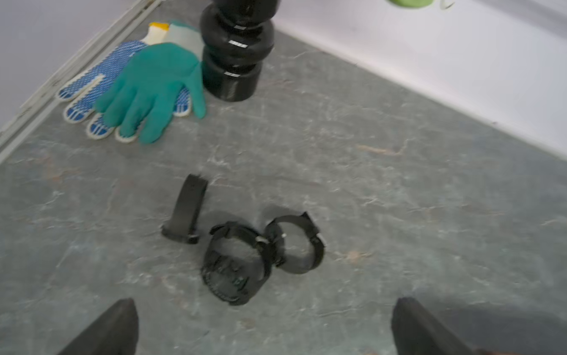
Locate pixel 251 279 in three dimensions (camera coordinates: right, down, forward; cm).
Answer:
(-3.2, 9.2, 28.3)

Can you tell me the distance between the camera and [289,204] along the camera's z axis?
379 mm

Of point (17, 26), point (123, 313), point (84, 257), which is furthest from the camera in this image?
point (17, 26)

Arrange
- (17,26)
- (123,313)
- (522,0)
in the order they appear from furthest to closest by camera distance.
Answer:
(522,0), (17,26), (123,313)

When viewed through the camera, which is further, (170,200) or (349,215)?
(349,215)

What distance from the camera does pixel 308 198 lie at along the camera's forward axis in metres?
0.393

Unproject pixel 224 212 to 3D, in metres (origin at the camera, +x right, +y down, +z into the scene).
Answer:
(-0.073, 0.038, 0.346)

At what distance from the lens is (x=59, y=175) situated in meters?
0.300

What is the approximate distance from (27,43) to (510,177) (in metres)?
0.775

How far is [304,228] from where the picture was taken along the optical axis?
0.362 metres

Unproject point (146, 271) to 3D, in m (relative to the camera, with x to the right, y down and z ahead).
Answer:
(-0.142, 0.090, 0.289)

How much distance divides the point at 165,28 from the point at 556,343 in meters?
0.682

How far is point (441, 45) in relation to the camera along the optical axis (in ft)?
1.790

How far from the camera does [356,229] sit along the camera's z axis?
15.48 inches

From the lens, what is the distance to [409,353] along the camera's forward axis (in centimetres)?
9.4

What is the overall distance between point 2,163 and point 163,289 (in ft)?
0.727

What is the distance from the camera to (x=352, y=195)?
1.370 ft

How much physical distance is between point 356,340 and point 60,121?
1.380 ft

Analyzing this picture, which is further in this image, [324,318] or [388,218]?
[388,218]

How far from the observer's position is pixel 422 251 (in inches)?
16.17

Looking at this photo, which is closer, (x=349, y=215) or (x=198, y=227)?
(x=198, y=227)

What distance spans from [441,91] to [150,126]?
1.856ft

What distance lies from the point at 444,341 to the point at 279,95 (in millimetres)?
423
